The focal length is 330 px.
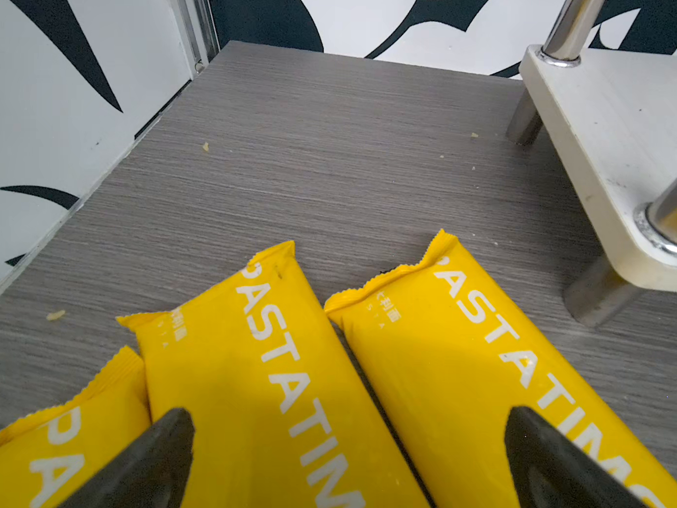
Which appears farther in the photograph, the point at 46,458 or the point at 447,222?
the point at 447,222

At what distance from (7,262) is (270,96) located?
24.8cm

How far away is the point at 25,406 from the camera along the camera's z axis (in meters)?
0.156

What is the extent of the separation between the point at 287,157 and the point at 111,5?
0.225 meters

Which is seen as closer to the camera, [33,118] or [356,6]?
[33,118]

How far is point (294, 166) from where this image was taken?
258 mm

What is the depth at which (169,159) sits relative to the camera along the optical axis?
261 millimetres

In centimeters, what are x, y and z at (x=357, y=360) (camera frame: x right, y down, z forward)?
(1.0, 5.0, 16.9)

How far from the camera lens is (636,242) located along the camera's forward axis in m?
0.135

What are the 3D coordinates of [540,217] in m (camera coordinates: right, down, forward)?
(0.145, -0.025, 0.231)

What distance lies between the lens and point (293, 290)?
0.167 m

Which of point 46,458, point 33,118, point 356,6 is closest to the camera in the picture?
point 46,458

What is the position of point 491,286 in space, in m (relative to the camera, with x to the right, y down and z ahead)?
(0.080, 0.016, 0.170)

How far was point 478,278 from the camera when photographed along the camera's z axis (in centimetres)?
17.2

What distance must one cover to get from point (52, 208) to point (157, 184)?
4.59 inches

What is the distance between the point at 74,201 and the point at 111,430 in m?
0.251

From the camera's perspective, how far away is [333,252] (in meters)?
0.211

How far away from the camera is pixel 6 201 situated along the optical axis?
9.85 inches

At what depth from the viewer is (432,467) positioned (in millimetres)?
133

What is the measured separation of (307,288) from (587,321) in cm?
15.7

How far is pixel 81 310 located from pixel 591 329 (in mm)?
284

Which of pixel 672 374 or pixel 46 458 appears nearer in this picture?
pixel 46 458

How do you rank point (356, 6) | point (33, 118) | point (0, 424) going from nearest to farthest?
1. point (0, 424)
2. point (33, 118)
3. point (356, 6)
